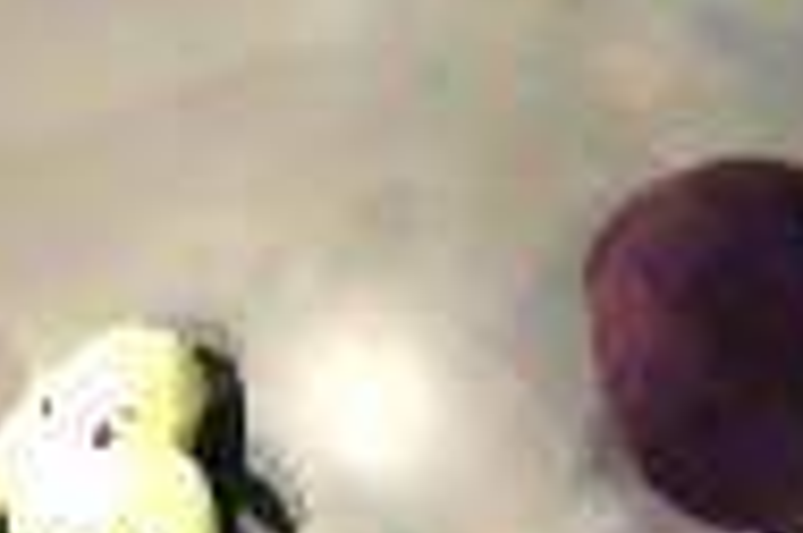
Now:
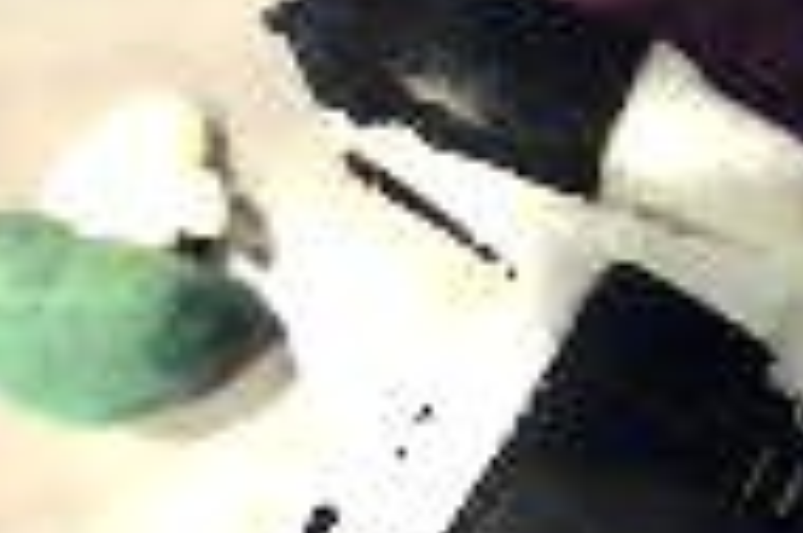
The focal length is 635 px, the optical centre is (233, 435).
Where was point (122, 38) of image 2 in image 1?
[112, 211]
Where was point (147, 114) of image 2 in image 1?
[124, 356]
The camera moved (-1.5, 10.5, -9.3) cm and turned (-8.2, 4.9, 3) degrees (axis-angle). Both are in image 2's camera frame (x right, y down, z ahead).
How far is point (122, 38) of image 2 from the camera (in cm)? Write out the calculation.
In image 1: (112, 211)
Lens distortion: too large to triangulate
Depth by eye ≈ 33.9 cm
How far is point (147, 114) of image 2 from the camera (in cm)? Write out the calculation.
In image 1: (124, 356)
Lens distortion: too large to triangulate
Depth by eye ≈ 28.8 cm
